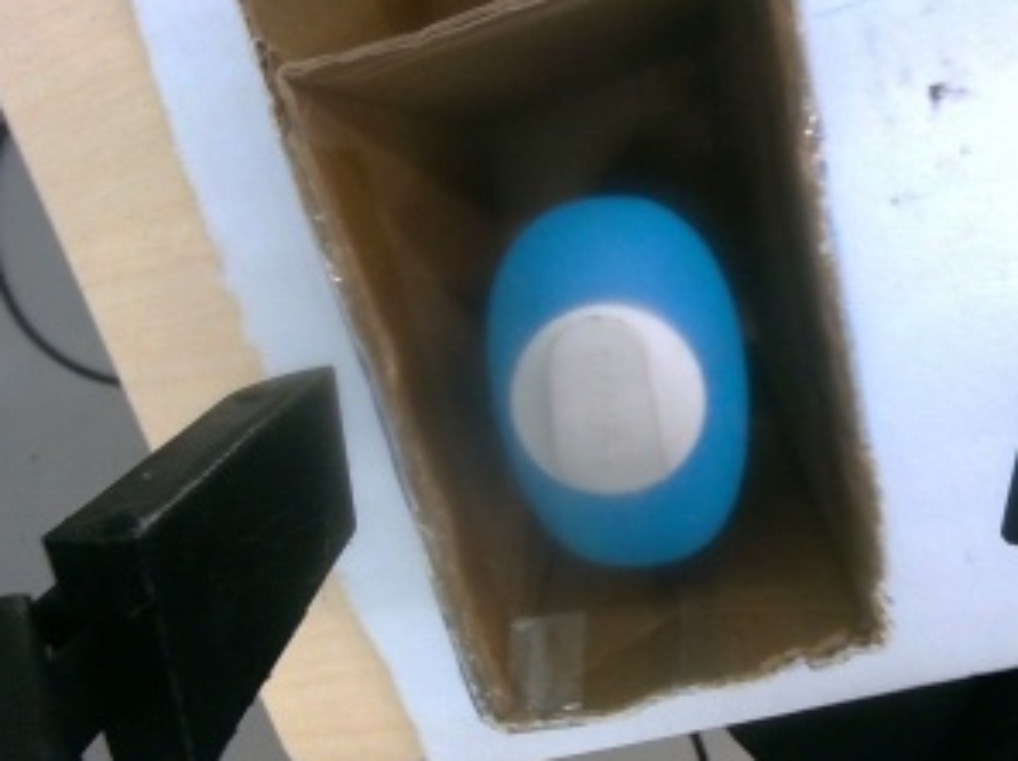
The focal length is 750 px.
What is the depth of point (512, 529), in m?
0.20
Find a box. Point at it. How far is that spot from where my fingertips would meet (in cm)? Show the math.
Where the fingertips would meet: at (667, 427), depth ≈ 11.4 cm
Box: at (550, 128), depth ≈ 29.2 cm
Forward = object depth − fingertip depth = 29.2 − 11.4 = 17.8 cm
Right of the fingertips ≈ -3.1 cm
Down from the fingertips ≈ -10.5 cm
Distance = √(forward² + right² + down²) = √(17.8² + (-3.1)² + (-10.5)²) = 20.9 cm
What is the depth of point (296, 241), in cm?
33.4
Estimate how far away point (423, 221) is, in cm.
20.3
